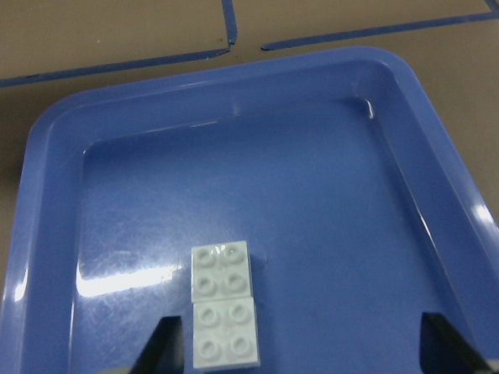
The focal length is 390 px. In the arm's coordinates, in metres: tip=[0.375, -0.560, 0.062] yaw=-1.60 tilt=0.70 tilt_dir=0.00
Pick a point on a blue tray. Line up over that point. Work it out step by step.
Blue tray: pixel (320, 158)
Where the gripper would land: (296, 353)
Offset right in the image ≈ 0.023 m
Offset up in the image ≈ 0.128 m
Image right, in the arm's axes = (cos(yaw), sin(yaw)) = (cos(-1.60), sin(-1.60)) = (-0.029, -1.000)
Image up, in the arm's axes = (-sin(yaw), cos(yaw)) = (1.000, -0.029)
Move = offset right × image right + offset up × image up = 0.023 × (-0.029, -1.000) + 0.128 × (1.000, -0.029) = (0.127, -0.027) m
New position = tip + move = (0.375, -0.560) + (0.127, -0.027) = (0.502, -0.587) m
Distance to move = √(0.127² + (-0.027)²) = 0.130 m
Lined up to begin with (within 0.02 m)? 0.130 ≥ 0.02, so no
